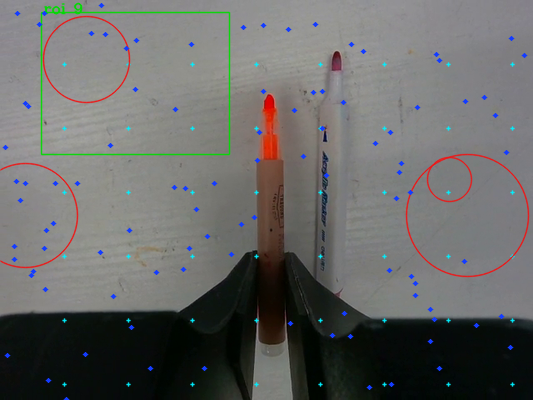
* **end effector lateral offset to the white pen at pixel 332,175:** Right: 2.7 cm
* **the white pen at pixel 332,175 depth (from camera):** 14.2 cm
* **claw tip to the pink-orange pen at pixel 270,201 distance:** 2.7 cm
